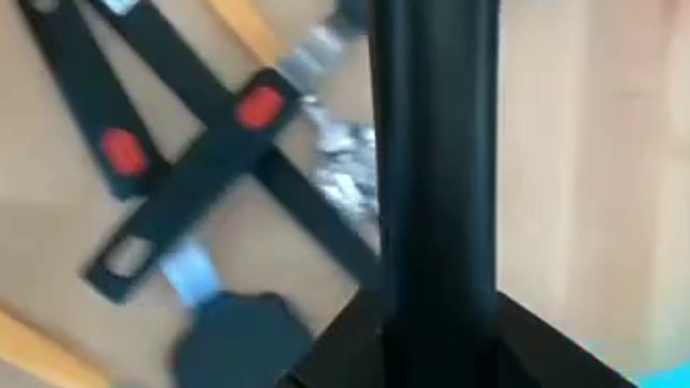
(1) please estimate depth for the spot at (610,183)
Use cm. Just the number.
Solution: 34.7
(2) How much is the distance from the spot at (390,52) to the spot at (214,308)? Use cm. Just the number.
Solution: 24.5
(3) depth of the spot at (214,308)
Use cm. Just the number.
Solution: 30.8
